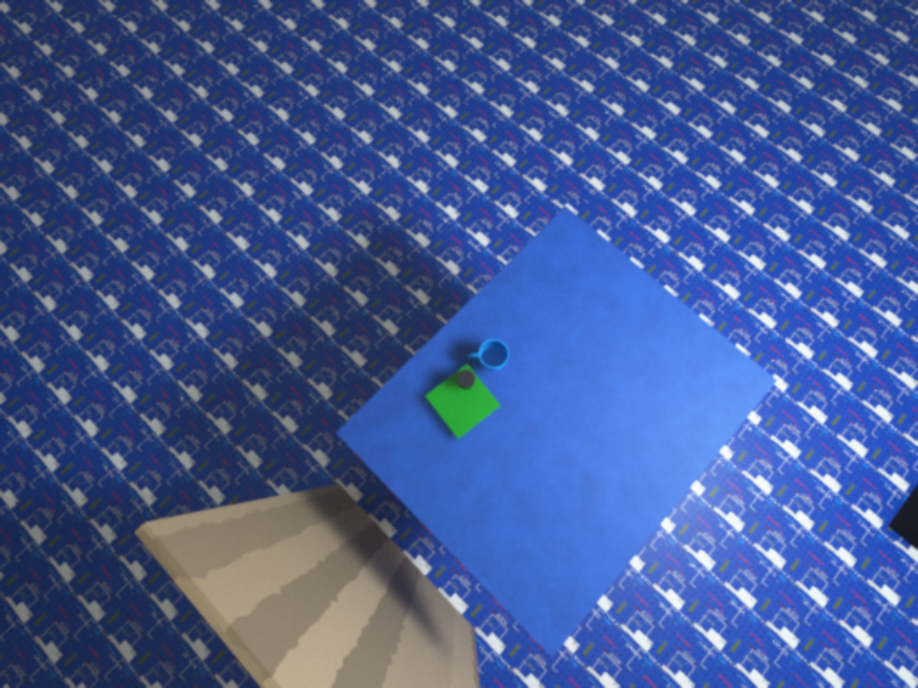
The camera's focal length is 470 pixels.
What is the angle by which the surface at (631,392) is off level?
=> roughly 0 deg
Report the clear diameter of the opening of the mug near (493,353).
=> roughly 3 inches
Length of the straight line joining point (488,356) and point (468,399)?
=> roughly 5 inches
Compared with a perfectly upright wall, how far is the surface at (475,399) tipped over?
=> roughly 90 deg
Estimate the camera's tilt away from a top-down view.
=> roughly 14 deg
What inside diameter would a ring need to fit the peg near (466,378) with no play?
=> roughly 2 inches
